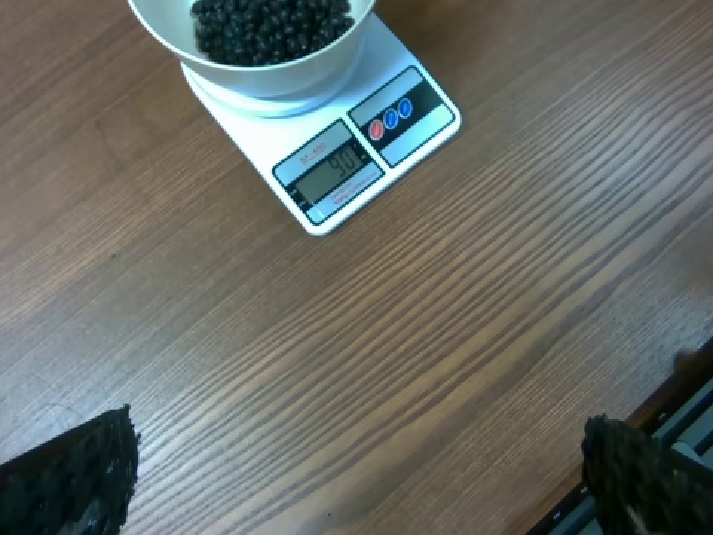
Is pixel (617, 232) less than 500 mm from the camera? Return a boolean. true
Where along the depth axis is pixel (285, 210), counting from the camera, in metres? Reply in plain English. The estimated depth of pixel (285, 210) from the camera is 0.378 m.
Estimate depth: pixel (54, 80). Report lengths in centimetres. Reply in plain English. Relative to the camera, pixel (54, 80) sits at a depth of 39.8 cm.
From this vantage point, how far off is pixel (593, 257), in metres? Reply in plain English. The estimated depth of pixel (593, 257) from the camera is 0.373 m.
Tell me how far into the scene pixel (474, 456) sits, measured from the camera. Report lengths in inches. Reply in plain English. The estimated depth of pixel (474, 456) from the camera is 13.7 in.
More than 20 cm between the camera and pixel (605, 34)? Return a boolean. true
